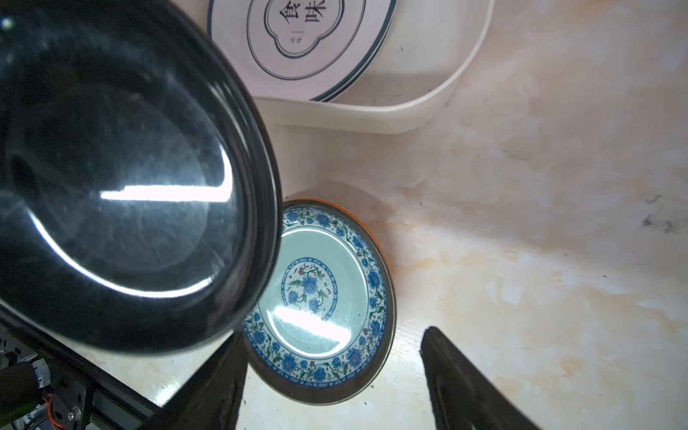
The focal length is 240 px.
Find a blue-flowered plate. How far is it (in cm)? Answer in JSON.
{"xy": [319, 326], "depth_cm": 20.9}
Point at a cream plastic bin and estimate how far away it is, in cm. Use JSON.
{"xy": [435, 51], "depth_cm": 19.6}
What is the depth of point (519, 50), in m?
0.181
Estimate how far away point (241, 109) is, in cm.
8.6
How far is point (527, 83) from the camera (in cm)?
17.9
